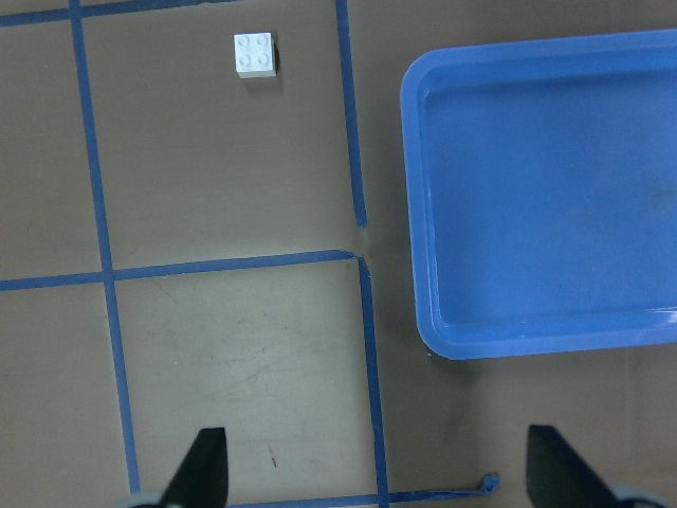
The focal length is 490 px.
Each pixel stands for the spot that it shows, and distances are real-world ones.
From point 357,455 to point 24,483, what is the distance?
327 mm

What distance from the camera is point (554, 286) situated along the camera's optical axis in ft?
1.483

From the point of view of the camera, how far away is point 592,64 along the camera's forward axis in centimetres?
42.5

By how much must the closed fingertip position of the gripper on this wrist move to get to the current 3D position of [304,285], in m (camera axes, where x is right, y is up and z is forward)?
(-0.047, 0.030, 0.298)

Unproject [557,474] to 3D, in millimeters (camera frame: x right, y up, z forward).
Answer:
(55, -56, 125)

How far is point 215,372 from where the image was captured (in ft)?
1.530

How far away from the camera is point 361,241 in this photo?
0.454 m

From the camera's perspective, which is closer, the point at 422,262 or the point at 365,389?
the point at 422,262

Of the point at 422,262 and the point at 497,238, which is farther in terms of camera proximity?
the point at 497,238

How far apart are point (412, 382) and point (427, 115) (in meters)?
0.247

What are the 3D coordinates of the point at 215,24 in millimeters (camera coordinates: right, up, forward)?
(-113, 208, 441)

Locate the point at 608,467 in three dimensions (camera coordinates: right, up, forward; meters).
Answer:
(0.256, -0.202, 0.467)

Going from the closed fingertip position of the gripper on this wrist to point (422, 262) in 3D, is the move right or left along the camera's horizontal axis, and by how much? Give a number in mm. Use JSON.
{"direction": "right", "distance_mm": 58}

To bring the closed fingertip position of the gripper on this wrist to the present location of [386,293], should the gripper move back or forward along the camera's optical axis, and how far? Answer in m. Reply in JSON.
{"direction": "forward", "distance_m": 0.297}

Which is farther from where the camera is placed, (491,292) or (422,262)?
(491,292)

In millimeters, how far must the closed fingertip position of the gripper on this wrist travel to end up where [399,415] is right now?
324

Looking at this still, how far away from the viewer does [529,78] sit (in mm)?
436

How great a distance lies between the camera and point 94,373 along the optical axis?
46.9cm

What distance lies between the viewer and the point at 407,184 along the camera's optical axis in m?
0.417

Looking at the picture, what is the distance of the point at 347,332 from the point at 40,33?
39.2 cm

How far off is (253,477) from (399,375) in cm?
17.3

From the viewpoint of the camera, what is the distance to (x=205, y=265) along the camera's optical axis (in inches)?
18.05

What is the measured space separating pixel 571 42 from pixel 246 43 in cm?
27.3

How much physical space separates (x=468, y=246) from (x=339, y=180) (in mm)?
133

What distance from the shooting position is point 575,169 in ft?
1.454
